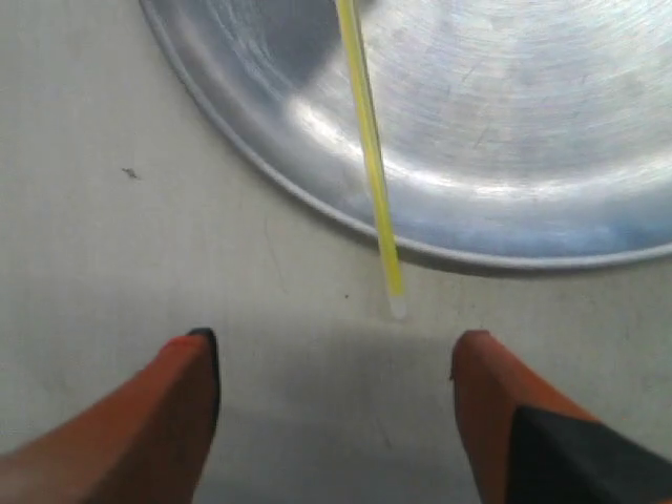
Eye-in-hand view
1. From the tips of the fingers, how far forward along the approach axis is the stick at column 369, row 156?
roughly 67 mm
2. Check whether the end effector's approach axis comes within 20 mm of the stick at column 369, row 156.
no
3. If the gripper moves 90 mm in the direction it points, is it still short of the plate at column 503, row 156, or not?
no
4. As seen by the hand camera, should the hand move up or down to line up on the plate at column 503, row 156?
up
5. Sideways adjustment for the plate at column 503, row 156?
51 mm right
